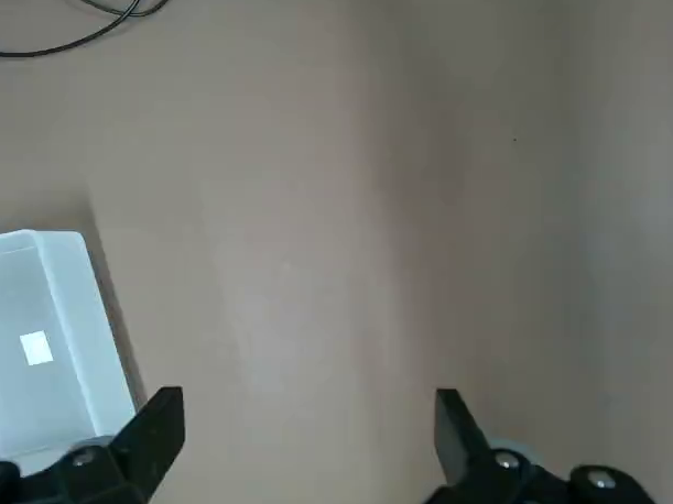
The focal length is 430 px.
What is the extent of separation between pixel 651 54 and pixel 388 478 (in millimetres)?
677

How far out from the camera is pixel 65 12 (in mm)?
558

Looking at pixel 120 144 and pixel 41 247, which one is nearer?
pixel 41 247

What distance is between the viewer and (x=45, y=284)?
59.4cm

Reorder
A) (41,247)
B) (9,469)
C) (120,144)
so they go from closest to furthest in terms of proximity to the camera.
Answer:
(9,469), (41,247), (120,144)

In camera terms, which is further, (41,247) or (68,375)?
(68,375)

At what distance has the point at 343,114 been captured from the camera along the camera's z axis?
565mm

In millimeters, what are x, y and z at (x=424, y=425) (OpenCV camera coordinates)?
(127, 250, 612)

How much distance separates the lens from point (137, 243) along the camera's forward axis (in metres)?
0.590

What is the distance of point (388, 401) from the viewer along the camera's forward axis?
1.998ft

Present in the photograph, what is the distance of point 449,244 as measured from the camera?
0.582 meters

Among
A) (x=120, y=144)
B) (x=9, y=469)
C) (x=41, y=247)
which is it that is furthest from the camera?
(x=120, y=144)

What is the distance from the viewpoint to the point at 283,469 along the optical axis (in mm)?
624

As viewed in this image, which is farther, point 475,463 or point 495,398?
point 495,398

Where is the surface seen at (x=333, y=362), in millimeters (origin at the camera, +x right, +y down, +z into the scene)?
(-5, 157, 604)

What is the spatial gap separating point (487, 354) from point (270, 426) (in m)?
0.328

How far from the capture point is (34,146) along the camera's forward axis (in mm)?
578

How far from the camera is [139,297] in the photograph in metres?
0.599

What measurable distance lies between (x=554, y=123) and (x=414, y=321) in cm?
32.2

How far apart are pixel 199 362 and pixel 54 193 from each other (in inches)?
12.18

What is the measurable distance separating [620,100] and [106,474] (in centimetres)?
67.4

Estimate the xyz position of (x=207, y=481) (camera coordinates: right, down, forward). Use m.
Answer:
(-0.193, 0.344, 0.629)

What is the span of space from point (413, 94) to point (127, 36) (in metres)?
0.384
